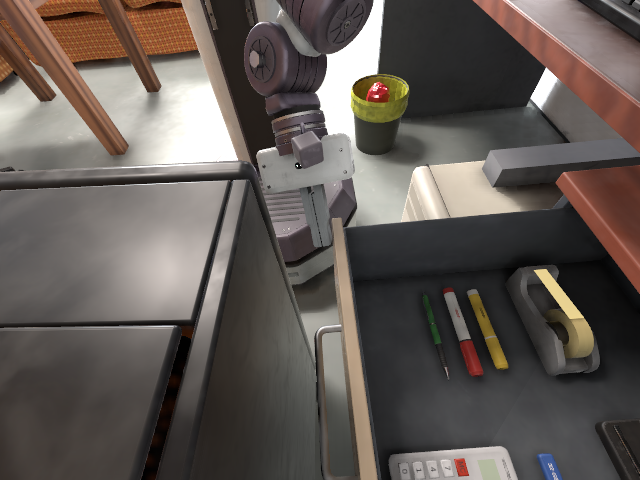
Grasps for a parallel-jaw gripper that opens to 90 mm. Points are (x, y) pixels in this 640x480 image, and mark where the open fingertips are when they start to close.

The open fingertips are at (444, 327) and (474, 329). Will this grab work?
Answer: Yes

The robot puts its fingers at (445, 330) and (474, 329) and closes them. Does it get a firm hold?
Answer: Yes

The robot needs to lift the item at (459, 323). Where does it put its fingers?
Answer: [[447, 330], [472, 328]]

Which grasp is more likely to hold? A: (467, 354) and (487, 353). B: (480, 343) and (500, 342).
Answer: B

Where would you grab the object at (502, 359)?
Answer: [[472, 328], [495, 326]]

